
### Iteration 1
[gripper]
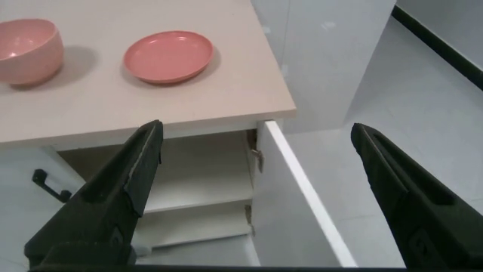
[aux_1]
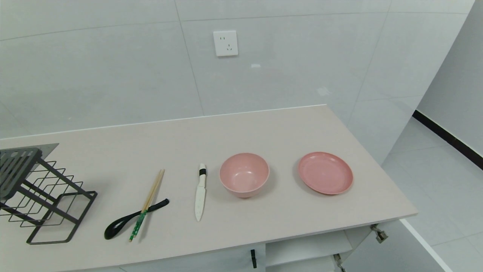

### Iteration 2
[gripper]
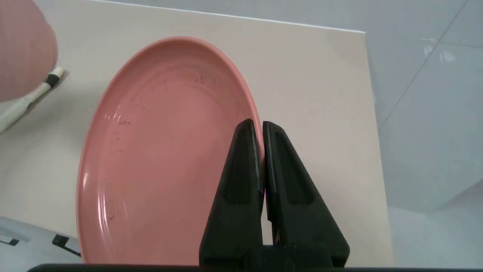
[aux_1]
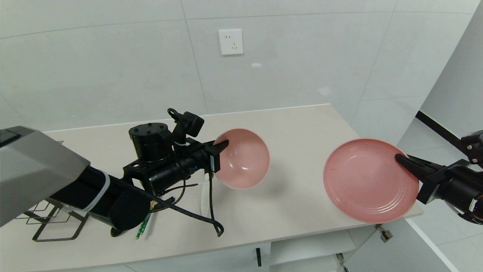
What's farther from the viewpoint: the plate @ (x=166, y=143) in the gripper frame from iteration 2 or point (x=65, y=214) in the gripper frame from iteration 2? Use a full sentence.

Of the plate @ (x=166, y=143) in the gripper frame from iteration 2 and point (x=65, y=214) in the gripper frame from iteration 2, the more distant from the viewpoint is point (x=65, y=214) in the gripper frame from iteration 2.

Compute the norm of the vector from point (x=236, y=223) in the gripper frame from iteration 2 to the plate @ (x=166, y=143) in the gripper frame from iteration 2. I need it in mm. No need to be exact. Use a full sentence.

In the real scene, point (x=236, y=223) in the gripper frame from iteration 2 and the plate @ (x=166, y=143) in the gripper frame from iteration 2 are separated by 110 millimetres, point to point.

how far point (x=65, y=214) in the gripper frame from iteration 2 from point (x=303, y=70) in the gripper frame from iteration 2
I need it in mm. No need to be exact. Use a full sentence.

As the crow flies, point (x=65, y=214) in the gripper frame from iteration 2 to point (x=303, y=70) in the gripper frame from iteration 2 is 485 millimetres.

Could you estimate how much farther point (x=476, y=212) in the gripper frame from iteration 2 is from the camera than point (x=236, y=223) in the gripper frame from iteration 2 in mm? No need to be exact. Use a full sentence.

Along the optical axis, point (x=476, y=212) in the gripper frame from iteration 2 lies beyond point (x=236, y=223) in the gripper frame from iteration 2 by 1020 millimetres.

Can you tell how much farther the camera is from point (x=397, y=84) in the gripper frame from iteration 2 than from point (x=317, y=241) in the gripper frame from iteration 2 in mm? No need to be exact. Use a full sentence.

Measured from the camera, point (x=397, y=84) in the gripper frame from iteration 2 sits behind point (x=317, y=241) in the gripper frame from iteration 2 by 618 millimetres.

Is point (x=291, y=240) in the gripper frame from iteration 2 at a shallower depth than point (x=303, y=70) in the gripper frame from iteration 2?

Yes

